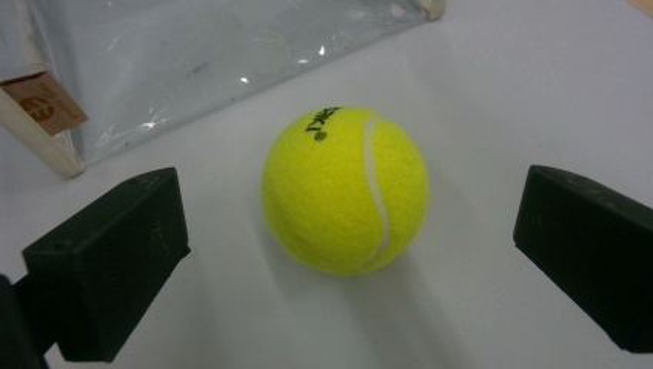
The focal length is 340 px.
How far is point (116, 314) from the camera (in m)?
0.06
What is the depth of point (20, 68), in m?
0.22
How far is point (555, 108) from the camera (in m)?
0.19
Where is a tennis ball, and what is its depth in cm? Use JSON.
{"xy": [345, 191], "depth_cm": 10.7}
